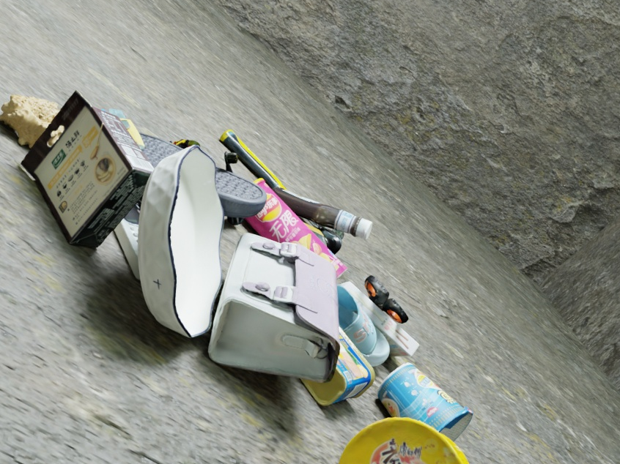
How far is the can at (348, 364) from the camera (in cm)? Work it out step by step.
Opposite edges: (338, 331), (375, 376)
Physical size parallel to the image plane ≈ 7.5 cm
Size in the image = sqrt((375 - 338)^2 + (376 - 331)^2) = 58 px
Focal length ≈ 670 px
Distance from the camera = focal length * physical size / size in the image = 670 * 7.5 / 58 = 86.6 cm
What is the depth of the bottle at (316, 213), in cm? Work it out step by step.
Opposite edges: (272, 189), (372, 224)
Physical size parallel to the image plane ≈ 19.6 cm
Size in the image = sqrt((372 - 272)^2 + (224 - 189)^2) = 106 px
Distance from the camera = focal length * physical size / size in the image = 670 * 19.6 / 106 = 123.9 cm
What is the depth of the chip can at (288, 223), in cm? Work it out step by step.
Opposite edges: (254, 182), (342, 274)
Physical size parallel to the image plane ≈ 21.0 cm
Size in the image = sqrt((342 - 254)^2 + (274 - 182)^2) = 127 px
Distance from the camera = focal length * physical size / size in the image = 670 * 21.0 / 127 = 110.8 cm
